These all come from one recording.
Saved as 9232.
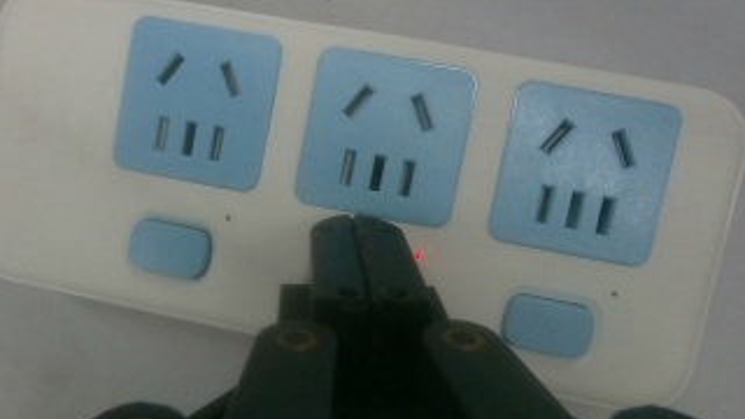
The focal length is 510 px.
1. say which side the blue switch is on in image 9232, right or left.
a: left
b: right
a
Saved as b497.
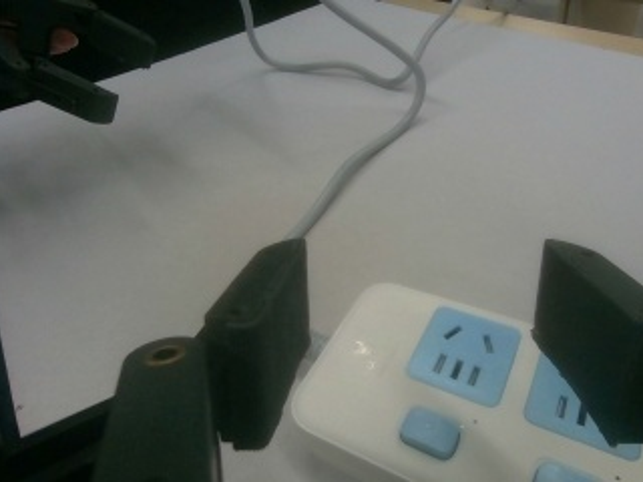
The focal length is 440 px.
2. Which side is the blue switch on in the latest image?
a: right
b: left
a
